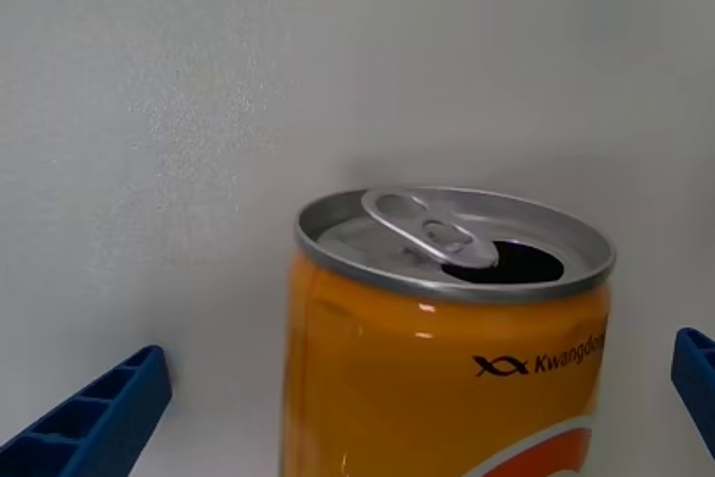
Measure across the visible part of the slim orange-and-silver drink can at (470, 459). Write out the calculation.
Physical size ≈ 4.7 cm
Endpoints: (282, 448), (583, 466)
Size in the image = √((583 - 282)² + (466 - 448)²) = 302 px
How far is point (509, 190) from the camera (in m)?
0.143
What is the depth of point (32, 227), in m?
0.131
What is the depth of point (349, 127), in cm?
13.5
